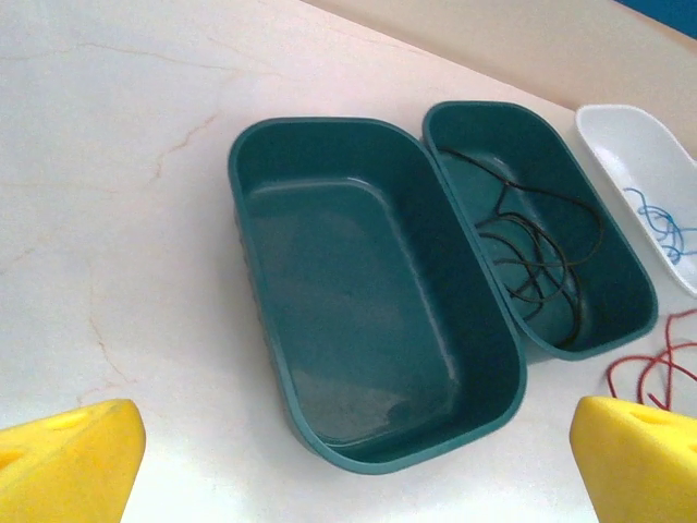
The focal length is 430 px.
[request] Depth estimate for the spot at x=145, y=204, please. Measure in mm.
[reply] around 315 millimeters
[request] Which lies at a shorter distance from the camera: the spot at x=499, y=432 or the spot at x=244, y=485?
[reply] the spot at x=244, y=485
[request] The spot at x=501, y=48 is how far from the spot at x=145, y=204? Measure in mm.
[reply] around 464 millimeters
[request] Which sits further from the lens, the spot at x=549, y=434 or the spot at x=252, y=378?
[reply] the spot at x=549, y=434
[request] Which object lies further away from the lens, the spot at x=310, y=318 or the spot at x=501, y=48?
[reply] the spot at x=501, y=48
[request] Estimate the real-world distance between the spot at x=499, y=432 and the spot at x=310, y=318. Measure in mm.
[reply] around 167 millimeters
